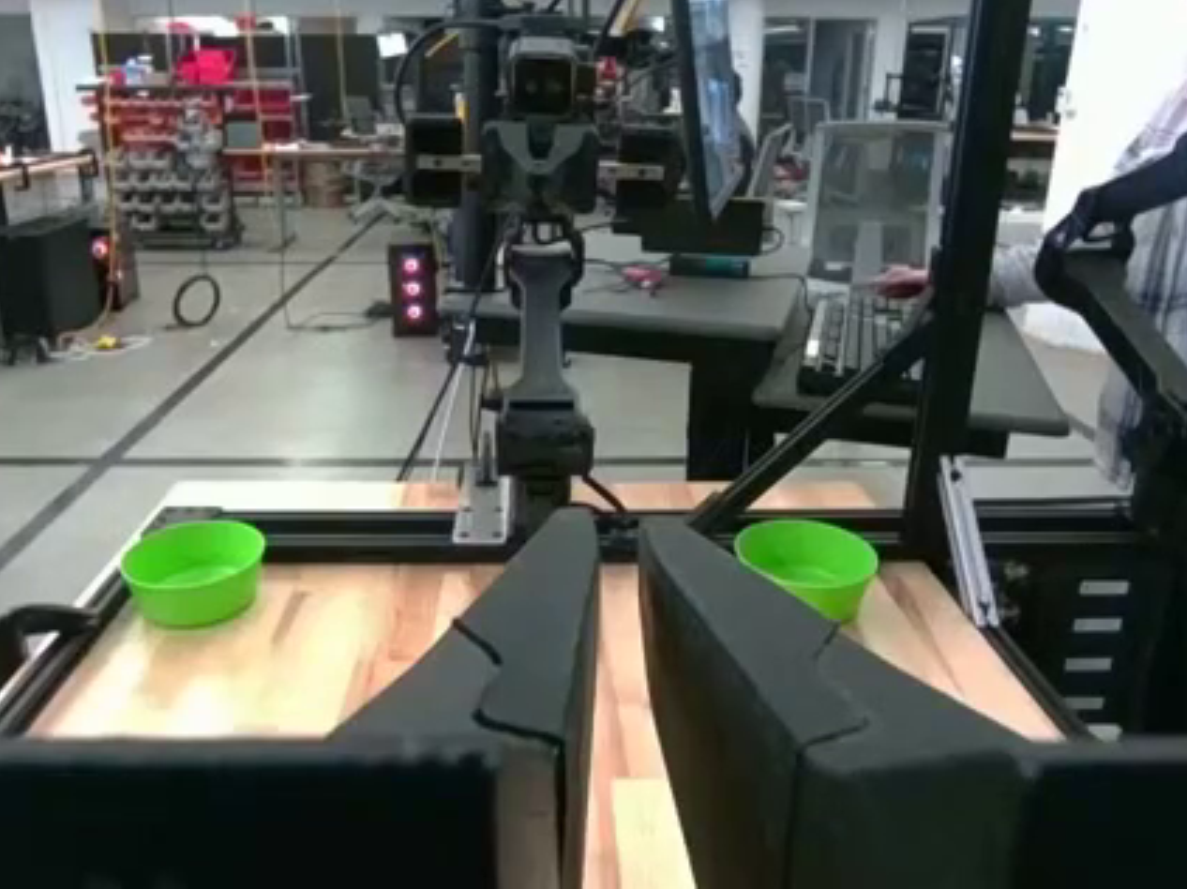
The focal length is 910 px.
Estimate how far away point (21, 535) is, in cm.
221.8
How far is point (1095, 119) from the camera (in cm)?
328.8
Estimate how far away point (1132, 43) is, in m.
3.15
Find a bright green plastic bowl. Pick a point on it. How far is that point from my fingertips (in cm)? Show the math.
Where the fingertips would meet: at (619, 547), depth ≈ 11.0 cm
Bright green plastic bowl: at (811, 555), depth ≈ 74.1 cm
Forward = object depth - fingertip depth = 74.1 - 11.0 = 63.1 cm
Right of the fingertips ≈ 21.5 cm
Down from the fingertips ≈ 11.8 cm
Distance = sqrt(forward^2 + right^2 + down^2) = sqrt(63.1^2 + 21.5^2 + 11.8^2) = 67.7 cm
